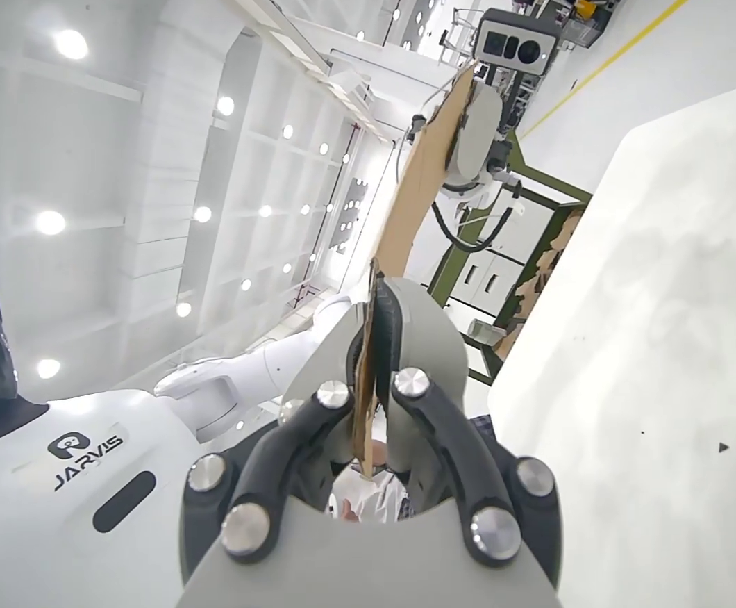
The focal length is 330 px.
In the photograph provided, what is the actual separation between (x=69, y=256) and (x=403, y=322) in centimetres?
506.4

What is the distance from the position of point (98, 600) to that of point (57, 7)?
14.757 feet

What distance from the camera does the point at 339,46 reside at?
512.9 cm

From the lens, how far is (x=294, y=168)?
254.70 inches

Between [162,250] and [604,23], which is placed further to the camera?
[162,250]

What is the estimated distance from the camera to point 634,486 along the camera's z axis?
278 mm

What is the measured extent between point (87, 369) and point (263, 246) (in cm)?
335.0

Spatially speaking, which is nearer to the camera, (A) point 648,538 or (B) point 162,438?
(A) point 648,538

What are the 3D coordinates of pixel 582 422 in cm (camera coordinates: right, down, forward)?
(26.4, 14.7, 38.6)

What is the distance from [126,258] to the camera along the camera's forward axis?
170.20 inches

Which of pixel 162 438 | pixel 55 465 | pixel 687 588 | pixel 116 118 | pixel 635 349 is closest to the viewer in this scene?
pixel 687 588

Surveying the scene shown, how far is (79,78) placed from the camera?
3.025 metres

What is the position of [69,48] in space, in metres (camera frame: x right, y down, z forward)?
(-2.797, -2.376, 2.857)

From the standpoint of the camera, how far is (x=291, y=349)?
57.7 centimetres

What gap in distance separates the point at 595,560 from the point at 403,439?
357mm

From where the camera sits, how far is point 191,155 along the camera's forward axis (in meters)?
4.429

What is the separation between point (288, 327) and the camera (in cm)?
763.1

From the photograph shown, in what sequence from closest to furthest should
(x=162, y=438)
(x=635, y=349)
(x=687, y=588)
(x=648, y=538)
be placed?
1. (x=687, y=588)
2. (x=648, y=538)
3. (x=635, y=349)
4. (x=162, y=438)

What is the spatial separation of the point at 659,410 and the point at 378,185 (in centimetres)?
802.2

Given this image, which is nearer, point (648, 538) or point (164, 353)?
point (648, 538)

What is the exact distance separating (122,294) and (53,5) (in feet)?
10.317

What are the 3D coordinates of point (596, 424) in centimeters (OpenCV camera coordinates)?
(26.4, 14.1, 36.1)

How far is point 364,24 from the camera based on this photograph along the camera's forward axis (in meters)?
5.975
